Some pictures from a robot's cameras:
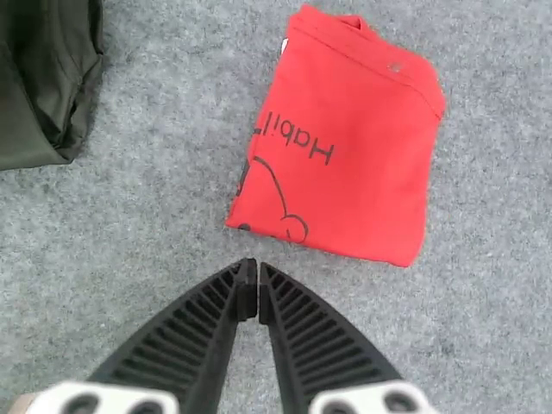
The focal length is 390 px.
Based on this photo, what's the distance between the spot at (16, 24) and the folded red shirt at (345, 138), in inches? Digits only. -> 9.0
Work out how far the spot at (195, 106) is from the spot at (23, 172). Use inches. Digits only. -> 4.8
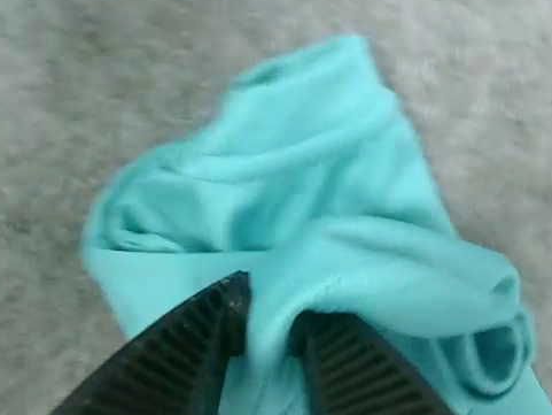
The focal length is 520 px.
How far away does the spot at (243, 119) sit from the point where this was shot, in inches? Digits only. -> 6.1
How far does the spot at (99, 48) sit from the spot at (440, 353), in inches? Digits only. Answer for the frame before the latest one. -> 14.3
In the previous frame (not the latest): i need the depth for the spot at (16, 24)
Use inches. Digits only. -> 9.3
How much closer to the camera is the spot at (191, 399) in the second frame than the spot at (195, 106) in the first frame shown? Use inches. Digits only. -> 7.7
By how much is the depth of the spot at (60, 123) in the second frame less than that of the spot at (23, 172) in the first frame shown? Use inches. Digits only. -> 3.4
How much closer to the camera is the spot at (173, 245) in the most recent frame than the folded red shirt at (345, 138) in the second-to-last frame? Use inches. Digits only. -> 5.6
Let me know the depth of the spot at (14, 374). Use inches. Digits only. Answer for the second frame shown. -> 7.2
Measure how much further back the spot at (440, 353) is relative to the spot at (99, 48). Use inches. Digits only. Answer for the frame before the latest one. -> 3.3
